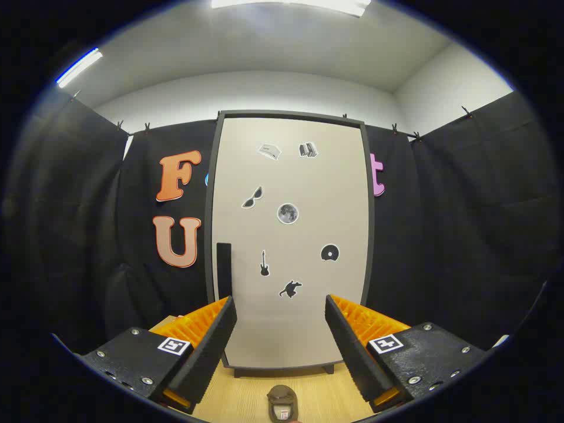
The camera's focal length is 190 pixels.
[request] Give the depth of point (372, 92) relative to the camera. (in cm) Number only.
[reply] 146
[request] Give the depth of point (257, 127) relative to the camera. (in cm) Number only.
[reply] 41
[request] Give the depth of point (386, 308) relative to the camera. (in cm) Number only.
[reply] 87
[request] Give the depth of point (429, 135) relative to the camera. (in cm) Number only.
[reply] 90
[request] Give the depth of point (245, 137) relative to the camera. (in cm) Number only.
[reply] 41
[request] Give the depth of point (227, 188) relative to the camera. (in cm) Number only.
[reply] 39
